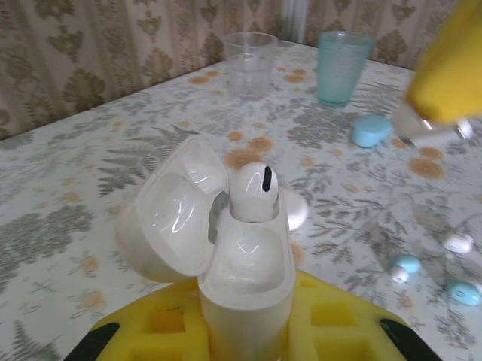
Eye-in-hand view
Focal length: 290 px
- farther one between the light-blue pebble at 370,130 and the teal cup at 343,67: The teal cup
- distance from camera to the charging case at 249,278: 6.2 centimeters
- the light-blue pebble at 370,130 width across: 4.8 centimeters
